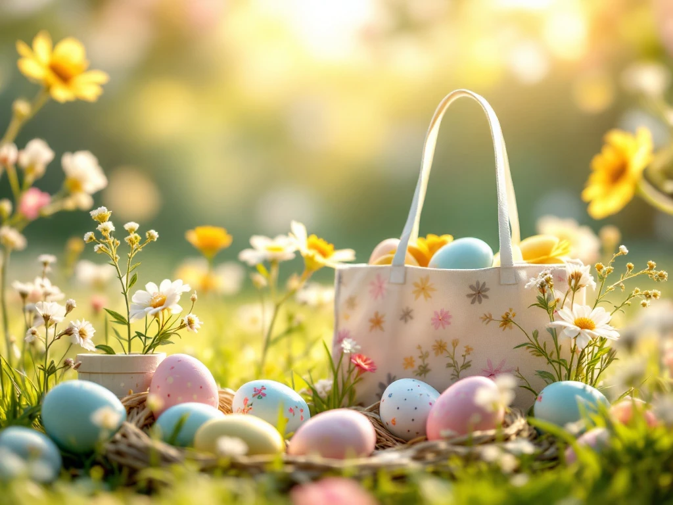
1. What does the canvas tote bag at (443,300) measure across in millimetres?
I'd estimate 200 mm.
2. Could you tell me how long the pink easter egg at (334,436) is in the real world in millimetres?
58 mm.
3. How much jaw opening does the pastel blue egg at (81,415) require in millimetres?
I'd estimate 49 mm.
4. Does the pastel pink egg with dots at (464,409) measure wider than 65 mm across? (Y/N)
N.
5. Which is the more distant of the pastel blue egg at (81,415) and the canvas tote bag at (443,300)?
That's the canvas tote bag.
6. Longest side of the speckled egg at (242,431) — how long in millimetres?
Approximately 57 mm.
